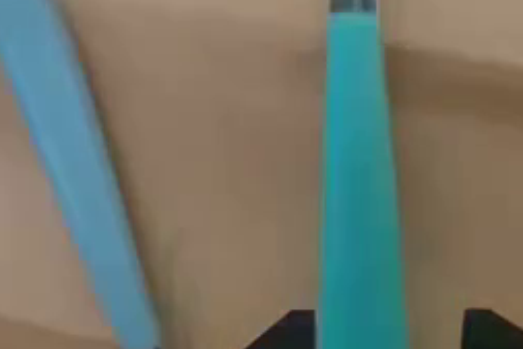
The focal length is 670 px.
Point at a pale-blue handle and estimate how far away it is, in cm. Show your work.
Location: (75, 193)
Edges: (44, 166), (105, 141)
Apparent size = √((105 - 44)² + (166 - 141)²) = 66 px
Actual size ≈ 1.4 cm
Depth = focal length · actual size / apparent size = 670 · 1.4 / 66 = 14.2 cm
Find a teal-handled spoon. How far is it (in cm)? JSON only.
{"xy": [360, 257], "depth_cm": 13.0}
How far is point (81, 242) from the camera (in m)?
0.15
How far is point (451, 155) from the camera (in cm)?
13.4
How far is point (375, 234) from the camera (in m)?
0.13
